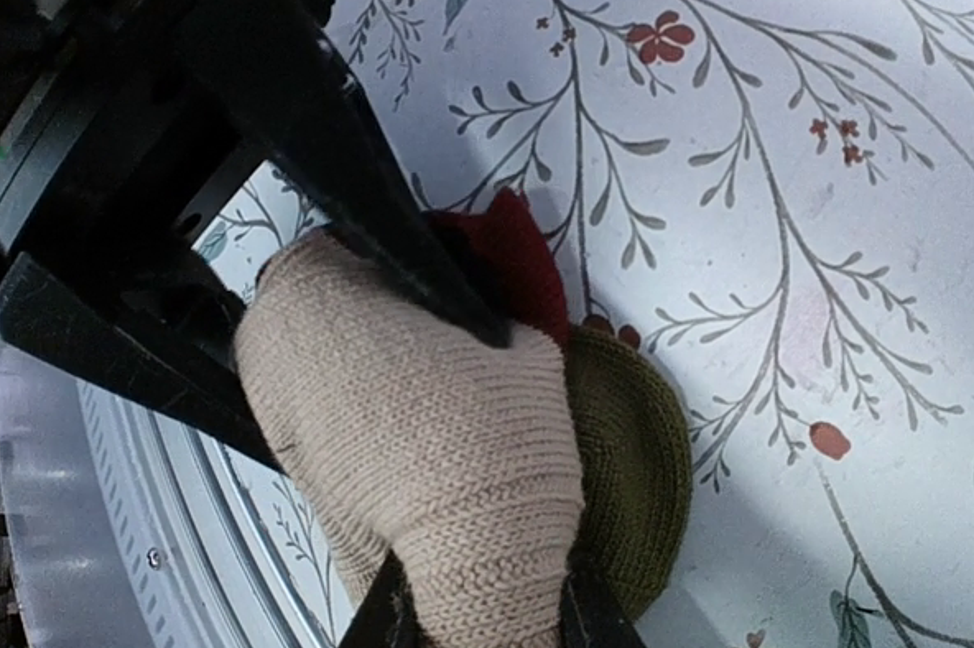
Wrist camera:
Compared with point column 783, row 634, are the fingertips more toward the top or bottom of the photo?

top

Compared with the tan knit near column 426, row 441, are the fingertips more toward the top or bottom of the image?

bottom

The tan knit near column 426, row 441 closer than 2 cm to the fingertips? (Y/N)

N

